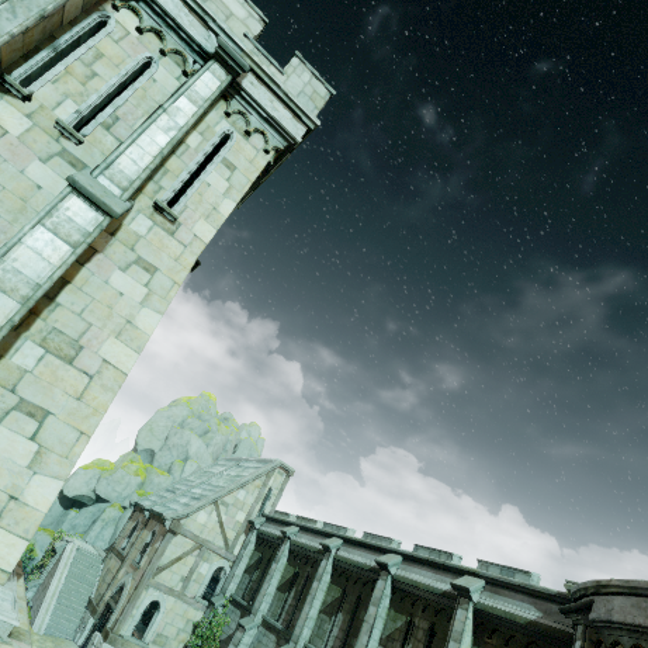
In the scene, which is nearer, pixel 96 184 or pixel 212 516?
pixel 96 184

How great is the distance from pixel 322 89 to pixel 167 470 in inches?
1448

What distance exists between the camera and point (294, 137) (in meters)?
9.95

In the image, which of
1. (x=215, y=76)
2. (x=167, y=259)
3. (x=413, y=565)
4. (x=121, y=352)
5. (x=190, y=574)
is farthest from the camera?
(x=190, y=574)

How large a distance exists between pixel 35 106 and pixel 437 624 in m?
17.6

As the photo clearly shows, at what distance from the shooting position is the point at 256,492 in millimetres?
26883

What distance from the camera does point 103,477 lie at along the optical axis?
3568 centimetres

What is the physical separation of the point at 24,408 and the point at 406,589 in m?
15.2

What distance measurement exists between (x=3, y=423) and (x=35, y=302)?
5.49 ft

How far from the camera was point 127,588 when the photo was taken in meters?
22.8

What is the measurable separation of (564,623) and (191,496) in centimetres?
2088

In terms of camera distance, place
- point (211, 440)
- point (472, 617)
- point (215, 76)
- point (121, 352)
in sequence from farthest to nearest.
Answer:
point (211, 440), point (472, 617), point (215, 76), point (121, 352)

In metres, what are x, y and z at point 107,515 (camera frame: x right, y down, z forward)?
(-17.31, 15.23, 34.13)

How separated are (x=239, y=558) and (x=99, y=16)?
25.3 m

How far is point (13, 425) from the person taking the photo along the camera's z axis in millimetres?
5750

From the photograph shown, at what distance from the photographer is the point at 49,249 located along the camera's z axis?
6.23 m

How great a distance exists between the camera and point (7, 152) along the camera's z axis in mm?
6708

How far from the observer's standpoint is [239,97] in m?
9.54

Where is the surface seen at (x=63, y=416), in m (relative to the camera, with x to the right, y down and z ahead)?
(-3.74, 1.33, 6.15)

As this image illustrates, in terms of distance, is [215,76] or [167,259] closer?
[167,259]

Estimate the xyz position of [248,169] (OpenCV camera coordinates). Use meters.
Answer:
(-1.62, -3.20, 9.37)

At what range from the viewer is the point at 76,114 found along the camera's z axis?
7485 millimetres

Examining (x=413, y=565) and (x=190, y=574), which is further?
(x=190, y=574)
